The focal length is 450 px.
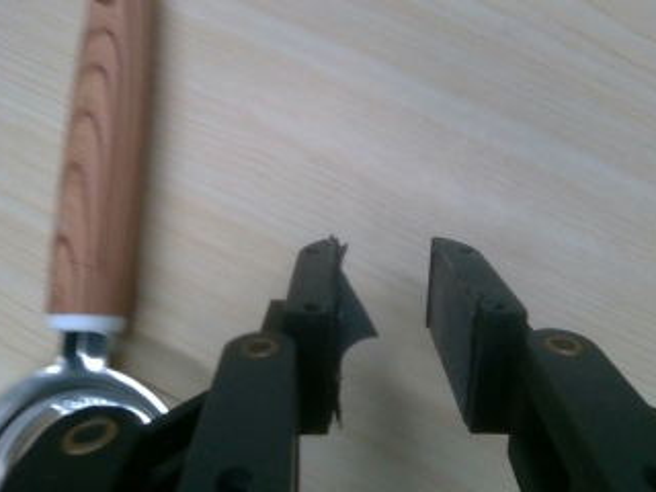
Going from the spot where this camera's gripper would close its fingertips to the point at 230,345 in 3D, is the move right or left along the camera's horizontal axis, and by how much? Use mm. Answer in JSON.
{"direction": "left", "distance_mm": 28}

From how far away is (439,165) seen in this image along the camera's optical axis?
136 mm

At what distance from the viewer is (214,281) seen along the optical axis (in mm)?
141

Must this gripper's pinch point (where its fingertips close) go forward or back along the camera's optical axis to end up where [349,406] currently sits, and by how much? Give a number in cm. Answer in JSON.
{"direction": "forward", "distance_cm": 2.1}

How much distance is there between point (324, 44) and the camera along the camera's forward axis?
0.143 meters

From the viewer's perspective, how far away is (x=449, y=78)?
13.8 centimetres

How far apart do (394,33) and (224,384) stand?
12.3cm

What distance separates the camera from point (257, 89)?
0.145 meters

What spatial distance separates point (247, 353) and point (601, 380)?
2.03 inches

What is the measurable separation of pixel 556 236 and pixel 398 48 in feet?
0.250

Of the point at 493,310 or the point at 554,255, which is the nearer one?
the point at 493,310

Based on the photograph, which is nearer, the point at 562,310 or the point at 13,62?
the point at 562,310

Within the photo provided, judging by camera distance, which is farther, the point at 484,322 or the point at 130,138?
the point at 130,138

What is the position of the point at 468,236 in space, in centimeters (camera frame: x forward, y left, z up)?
(13.3, -4.2, 0.3)

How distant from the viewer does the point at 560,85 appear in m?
0.133

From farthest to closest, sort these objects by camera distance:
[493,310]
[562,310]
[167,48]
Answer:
[167,48]
[562,310]
[493,310]

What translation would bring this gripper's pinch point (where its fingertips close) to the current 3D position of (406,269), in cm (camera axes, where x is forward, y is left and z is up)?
(2.2, -1.1, -0.1)

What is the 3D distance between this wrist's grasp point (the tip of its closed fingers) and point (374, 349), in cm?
3.3

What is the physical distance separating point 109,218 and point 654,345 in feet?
0.533

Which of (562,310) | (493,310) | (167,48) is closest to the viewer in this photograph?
(493,310)

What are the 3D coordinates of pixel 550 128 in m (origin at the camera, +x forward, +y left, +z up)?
(0.133, -0.068, 0.036)

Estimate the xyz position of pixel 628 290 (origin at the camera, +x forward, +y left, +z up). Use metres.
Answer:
(0.126, -0.087, -0.013)

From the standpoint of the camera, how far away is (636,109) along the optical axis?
130 millimetres

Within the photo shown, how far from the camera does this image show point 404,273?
134 mm

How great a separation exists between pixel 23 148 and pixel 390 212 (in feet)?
0.411

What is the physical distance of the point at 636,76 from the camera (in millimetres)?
131

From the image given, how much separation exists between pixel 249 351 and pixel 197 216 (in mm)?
83
